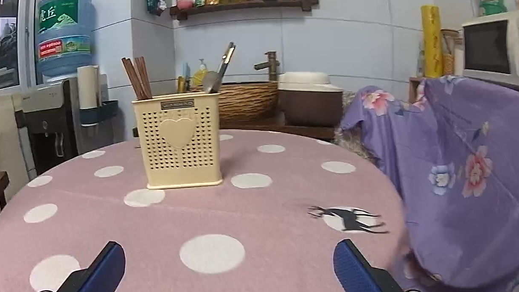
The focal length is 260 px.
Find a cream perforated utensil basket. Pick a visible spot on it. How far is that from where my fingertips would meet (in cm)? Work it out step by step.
Where the fingertips would meet: pixel (231, 240), depth ≈ 12.9 cm
Cream perforated utensil basket: pixel (177, 127), depth ≈ 41.1 cm
Forward = object depth - fingertip depth = 41.1 - 12.9 = 28.2 cm
Right of the fingertips ≈ -8.4 cm
Down from the fingertips ≈ -10.3 cm
Straight-line distance = sqrt(forward^2 + right^2 + down^2) = sqrt(28.2^2 + (-8.4)^2 + (-10.3)^2) = 31.2 cm
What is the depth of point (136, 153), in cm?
67.3
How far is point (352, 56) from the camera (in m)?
1.132
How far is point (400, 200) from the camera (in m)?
0.351
